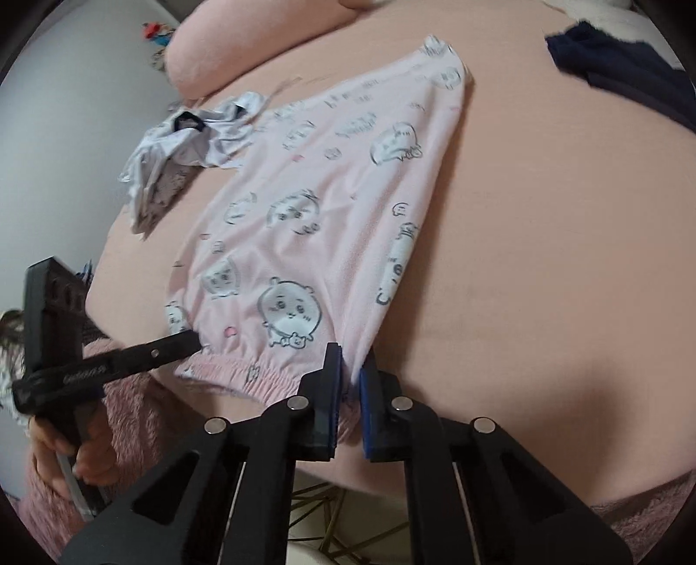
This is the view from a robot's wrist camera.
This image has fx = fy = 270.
How far is the spot at pixel [363, 393] to the spot at pixel [430, 432]?
A: 3.3 cm
B: 10.1 cm
C: 5.7 cm
D: 17.6 cm
-> A
How far is the spot at pixel [201, 480] to the spot at pixel [202, 370]?
A: 13.6 cm
B: 6.8 cm
C: 54.6 cm
D: 27.2 cm
-> A
How far is the spot at pixel [305, 233] to the spot at pixel [146, 220]?
A: 20.0 cm
B: 41.2 cm
C: 84.9 cm
-> B
What's the z-distance of the spot at pixel [305, 233] from the camera?
A: 9.4 cm
B: 17.4 cm
-> B
